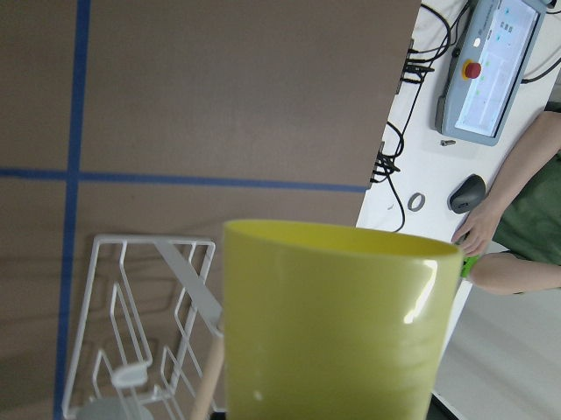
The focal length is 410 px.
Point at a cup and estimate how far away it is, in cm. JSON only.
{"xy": [338, 324], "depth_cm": 11.0}
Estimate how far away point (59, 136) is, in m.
0.35
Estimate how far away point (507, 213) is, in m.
1.10
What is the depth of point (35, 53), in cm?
32.4
